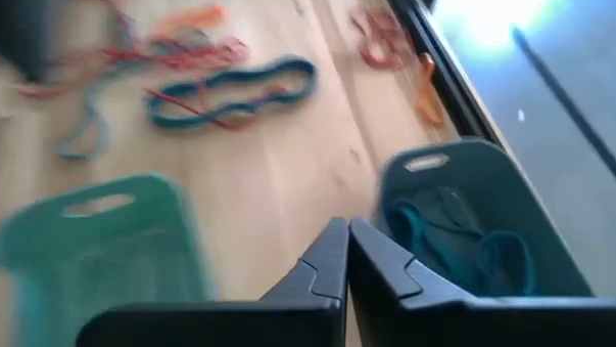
**How distant is the surface at [511, 123] from the surface at [316, 154]? Tell me briefly.**
Straight line: 1511 mm.

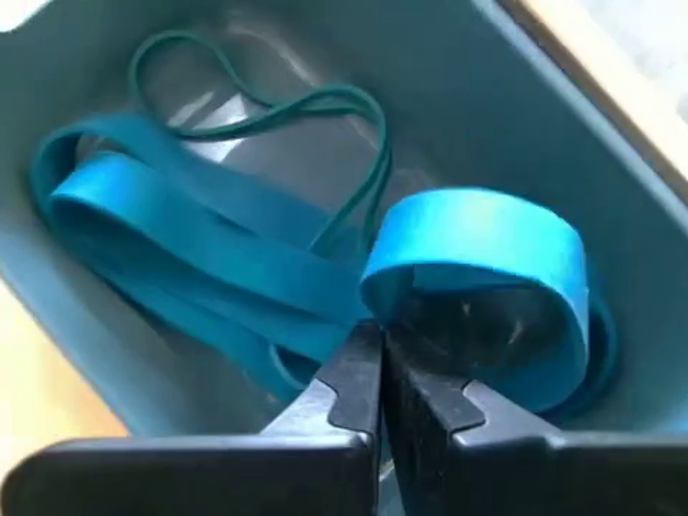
**How distant is the surface at [416, 95] from the surface at [485, 317]? Tell me briefly.**
Straight line: 56 mm.

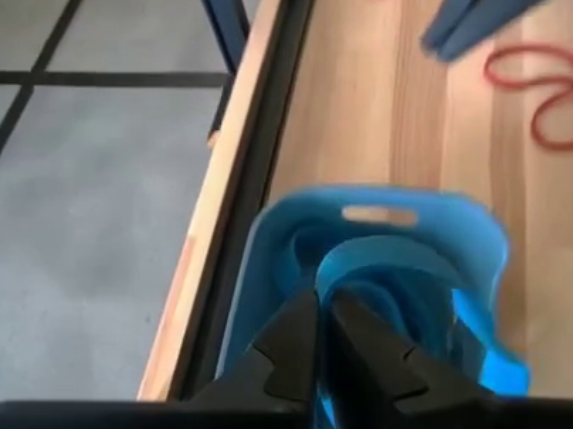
**How distant is the surface at [213, 53] from the surface at [29, 150]? Tell me briefly.**
Straight line: 717 mm.

